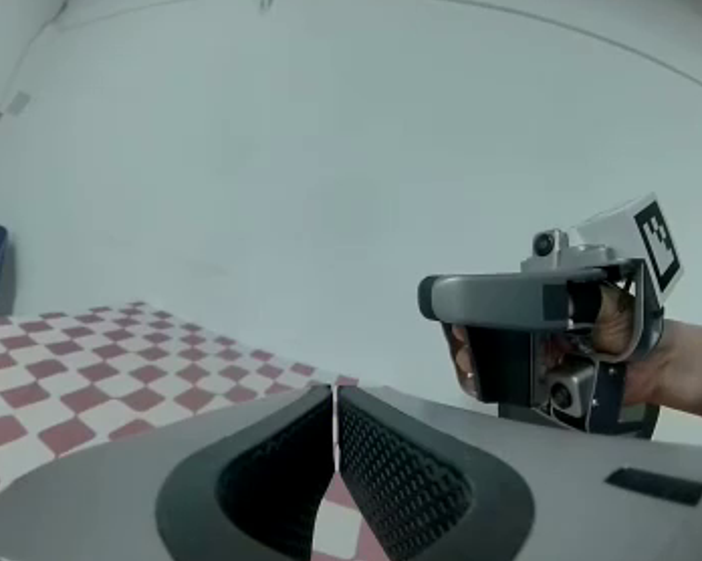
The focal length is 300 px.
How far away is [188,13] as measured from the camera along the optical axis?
94.3 cm

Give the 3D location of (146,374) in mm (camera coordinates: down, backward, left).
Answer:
(233, -624, 470)

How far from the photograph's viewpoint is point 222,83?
0.944 metres

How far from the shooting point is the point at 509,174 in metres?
0.852

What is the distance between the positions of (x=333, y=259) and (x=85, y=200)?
1.187m

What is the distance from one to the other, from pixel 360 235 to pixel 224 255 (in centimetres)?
46.9

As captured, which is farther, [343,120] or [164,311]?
[164,311]

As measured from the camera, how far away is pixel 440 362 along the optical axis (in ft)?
3.038

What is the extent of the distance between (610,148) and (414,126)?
0.689 meters

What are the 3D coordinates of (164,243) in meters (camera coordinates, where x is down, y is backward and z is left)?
(-0.124, -1.022, 0.700)

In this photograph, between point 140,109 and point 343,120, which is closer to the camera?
point 343,120

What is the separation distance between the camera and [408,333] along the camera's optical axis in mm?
931

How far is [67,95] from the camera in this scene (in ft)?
3.474

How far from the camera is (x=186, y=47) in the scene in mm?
954

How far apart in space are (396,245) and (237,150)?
2.102 ft

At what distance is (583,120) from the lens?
2.624 feet

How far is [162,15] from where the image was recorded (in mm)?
961

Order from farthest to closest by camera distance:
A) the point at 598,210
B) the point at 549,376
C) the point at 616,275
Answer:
the point at 598,210 → the point at 549,376 → the point at 616,275

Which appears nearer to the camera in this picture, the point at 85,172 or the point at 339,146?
the point at 339,146

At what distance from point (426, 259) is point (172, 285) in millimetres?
900

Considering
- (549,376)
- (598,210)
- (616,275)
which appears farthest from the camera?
(598,210)

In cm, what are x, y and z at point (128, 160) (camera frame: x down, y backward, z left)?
(-47.8, -102.3, 93.7)

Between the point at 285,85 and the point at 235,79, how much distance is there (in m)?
0.218
